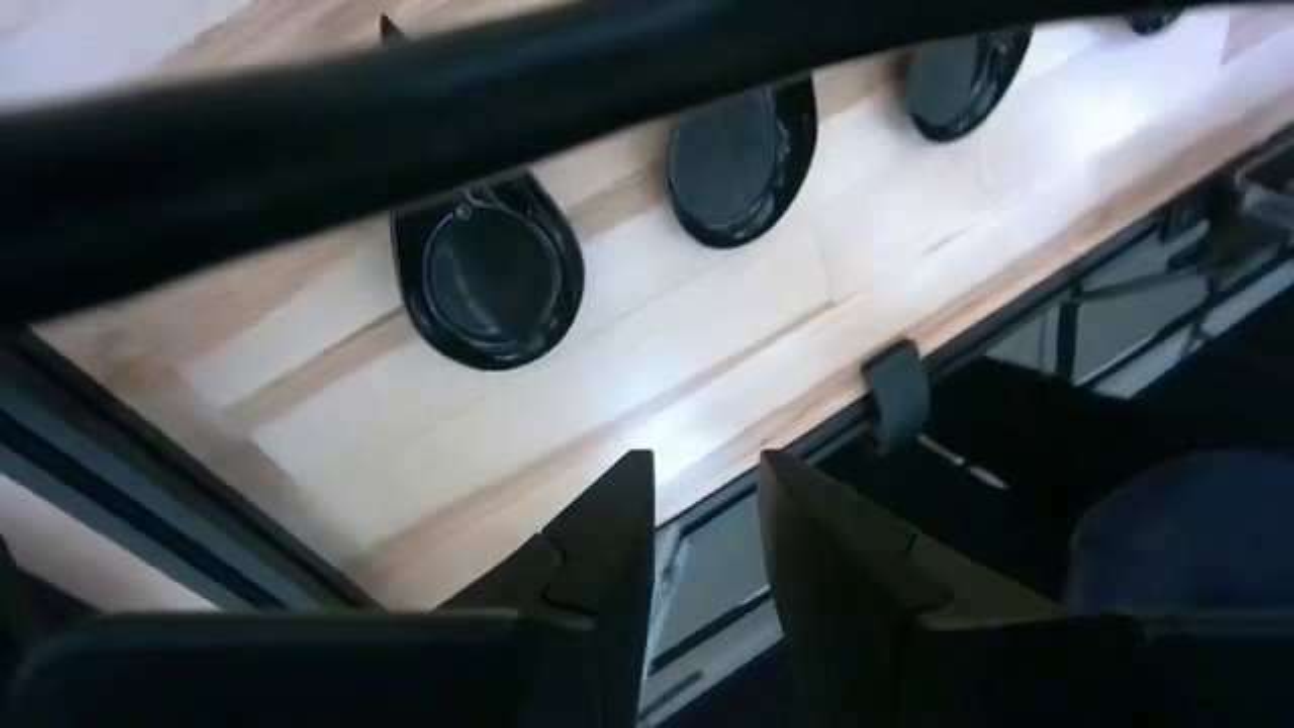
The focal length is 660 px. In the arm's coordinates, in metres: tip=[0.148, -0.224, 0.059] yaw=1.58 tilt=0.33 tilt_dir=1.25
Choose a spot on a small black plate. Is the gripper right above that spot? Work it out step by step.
Small black plate: at (743, 142)
Spot straight below the gripper: (583, 296)
Offset right in the image ≈ 0.049 m
Offset up in the image ≈ 0.041 m
Image right, in the arm's axes = (cos(yaw), sin(yaw)) = (cos(1.58), sin(1.58)) = (-0.009, 1.000)
Image up, in the arm's axes = (-sin(yaw), cos(yaw)) = (-1.000, -0.009)
Move = offset right * image right + offset up * image up = 0.049 * (-0.009, 1.000) + 0.041 * (-1.000, -0.009) = (-0.041, 0.049) m
New position = tip + move = (0.148, -0.224) + (-0.041, 0.049) = (0.107, -0.175) m
Distance to move = sqrt((-0.041)^2 + 0.049^2) = 0.064 m
Lined up (within 0.02 m)? 0.064 >= 0.02, so no
